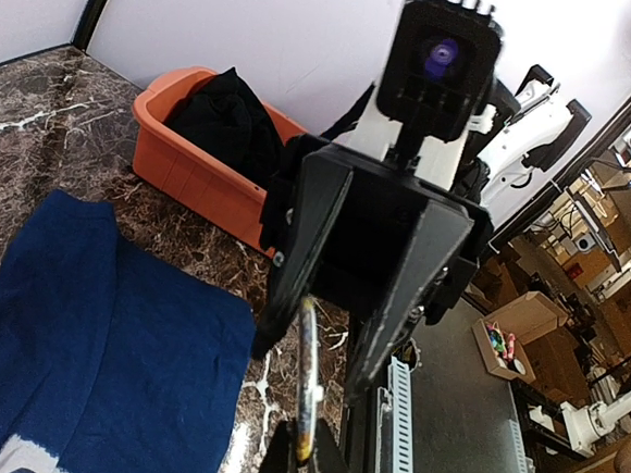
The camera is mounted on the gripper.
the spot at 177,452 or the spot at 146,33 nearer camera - the spot at 177,452
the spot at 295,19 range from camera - 599 mm
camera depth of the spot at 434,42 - 111 mm
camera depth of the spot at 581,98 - 595 mm
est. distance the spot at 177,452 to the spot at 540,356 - 2230 mm
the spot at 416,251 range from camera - 125 mm
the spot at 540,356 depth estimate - 1872 mm
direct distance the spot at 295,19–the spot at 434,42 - 592 mm
